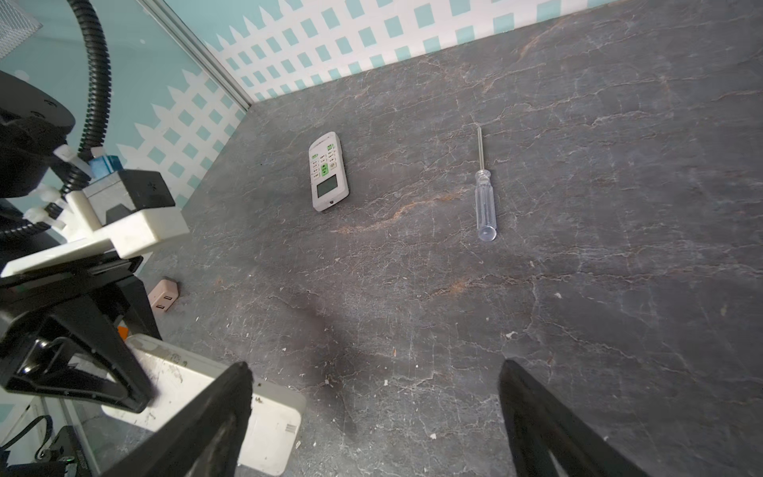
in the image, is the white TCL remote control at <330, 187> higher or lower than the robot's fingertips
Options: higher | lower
higher

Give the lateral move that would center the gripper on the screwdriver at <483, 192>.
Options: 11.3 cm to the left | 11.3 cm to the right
11.3 cm to the right

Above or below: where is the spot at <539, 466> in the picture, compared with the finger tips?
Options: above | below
below

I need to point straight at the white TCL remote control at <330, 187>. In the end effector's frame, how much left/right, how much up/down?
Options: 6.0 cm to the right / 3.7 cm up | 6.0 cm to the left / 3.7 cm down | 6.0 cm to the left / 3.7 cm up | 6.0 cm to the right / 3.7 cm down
6.0 cm to the left / 3.7 cm down

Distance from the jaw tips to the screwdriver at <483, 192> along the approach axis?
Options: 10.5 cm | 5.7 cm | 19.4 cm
19.4 cm

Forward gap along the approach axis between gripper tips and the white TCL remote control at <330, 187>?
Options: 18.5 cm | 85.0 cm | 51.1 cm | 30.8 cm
30.8 cm

